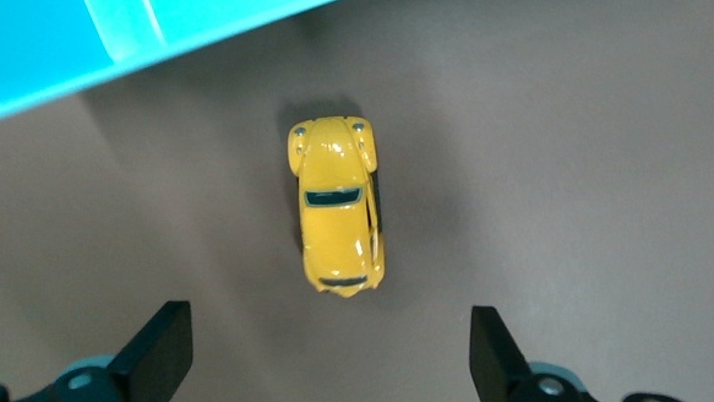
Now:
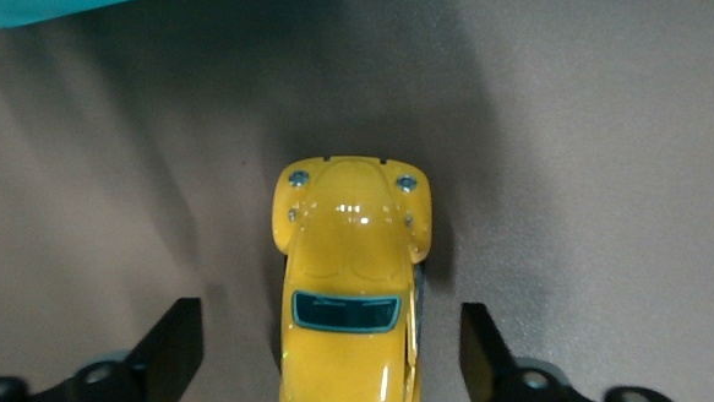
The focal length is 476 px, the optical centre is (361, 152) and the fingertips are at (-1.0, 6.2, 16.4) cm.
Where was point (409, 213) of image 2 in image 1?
[361, 142]
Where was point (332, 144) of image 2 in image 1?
[316, 112]
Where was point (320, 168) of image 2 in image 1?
[311, 125]
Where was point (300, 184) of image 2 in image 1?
[301, 134]
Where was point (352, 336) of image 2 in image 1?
[338, 208]
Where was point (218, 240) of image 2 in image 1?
[257, 177]
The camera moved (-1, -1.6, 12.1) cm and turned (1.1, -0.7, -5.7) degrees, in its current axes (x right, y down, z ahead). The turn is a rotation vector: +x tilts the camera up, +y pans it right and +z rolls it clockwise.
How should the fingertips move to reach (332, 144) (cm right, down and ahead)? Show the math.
In image 1: (316, 112)
Lens distortion: small, but the point shifts too little to triangulate reliably
Depth ~ 15.8 cm
Right of the camera = (x - centre x) * depth / focal length = (332 - 361) * 15.8 / 476 = -1.0 cm
Down from the camera = (y - centre y) * depth / focal length = (144 - 152) * 15.8 / 476 = -0.3 cm
Offset = (right, down, depth) - fingertips = (-1.0, -0.3, 15.8) - (-1.0, 6.2, 16.4) = (0.0, -6.5, -0.6) cm
Is that point where the fingertips would close? no
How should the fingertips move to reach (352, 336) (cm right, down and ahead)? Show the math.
In image 1: (338, 208)
Lens distortion: small
With the camera's turn undone = (338, 208) rotated by (-1.1, 0.7, 5.7) degrees = (338, 215)
Disparity in y = 215 - 336 = -121 px
Pixels from centre = 215 - 152 = 63 px
Depth = (focal length * move down - pixels from centre * move ahead) / disparity = (476 * (-1.6) - 63 * 12.1) / (-121) = (-761.6 - 762.3) / (-121) = -1523.9 / (-121) = 12.6 cm
Right of the camera = (x - centre x) * depth / focal length = (352 - 361) * 12.6 / 476 = -0.2 cm
Down from the camera = (y - centre y) * depth / focal length = (336 - 152) * 12.6 / 476 = 4.9 cm
Offset = (right, down, depth) - fingertips = (-0.2, 4.9, 12.6) - (-1.0, 6.2, 16.4) = (0.8, -1.3, -3.8) cm
Is that point where the fingertips would close? maybe
